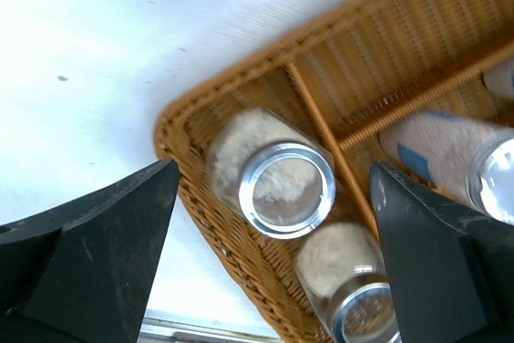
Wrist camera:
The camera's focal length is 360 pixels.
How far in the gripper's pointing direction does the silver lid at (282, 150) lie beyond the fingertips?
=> Roughly 0.057 metres ahead of the tips.
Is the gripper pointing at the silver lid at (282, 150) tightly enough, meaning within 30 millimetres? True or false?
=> False
